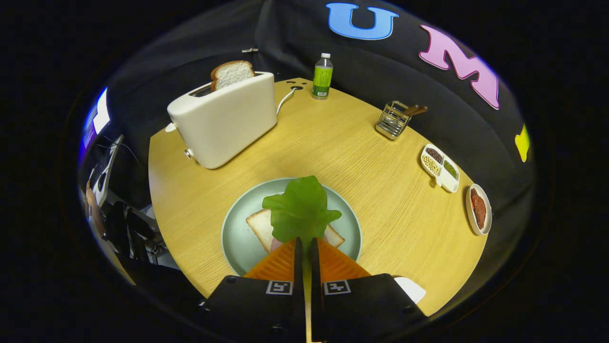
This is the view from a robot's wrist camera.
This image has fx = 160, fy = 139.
Depth reading at pixel column 412, row 157? (in cm) A rough figure will do.
36

Estimate the distance from the camera to pixel column 283, row 272. (in cm) A rough figure will do.
9

Compare the depth of pixel column 229, row 176 and pixel column 371, row 231; which is closer to the camera?
pixel column 371, row 231

As seen in the photo, which lies farther from the camera: pixel column 182, row 182 or pixel column 319, row 241?
pixel column 182, row 182

How far does pixel column 403, row 256 lie from the point of view of this shot? (in cm) A rough figure will do.
21

